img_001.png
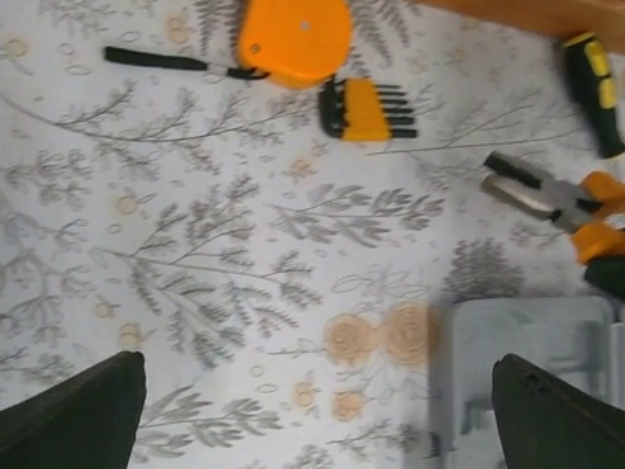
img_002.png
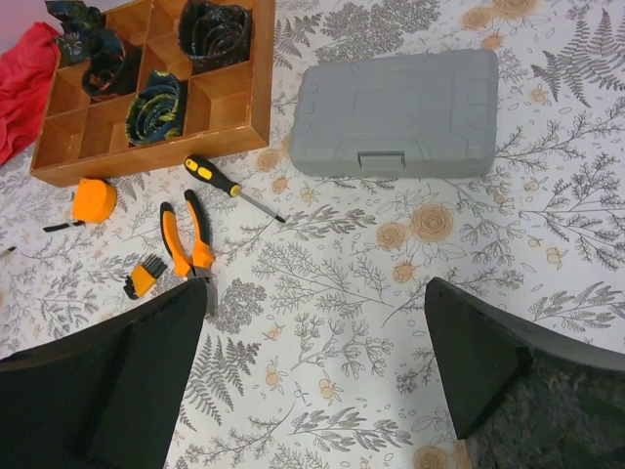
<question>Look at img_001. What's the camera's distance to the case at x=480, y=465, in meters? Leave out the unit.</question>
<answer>0.358</answer>
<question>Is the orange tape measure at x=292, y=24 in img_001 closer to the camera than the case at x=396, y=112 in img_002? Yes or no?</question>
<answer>yes</answer>
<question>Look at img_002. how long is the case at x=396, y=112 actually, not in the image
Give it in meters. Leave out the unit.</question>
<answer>0.195</answer>
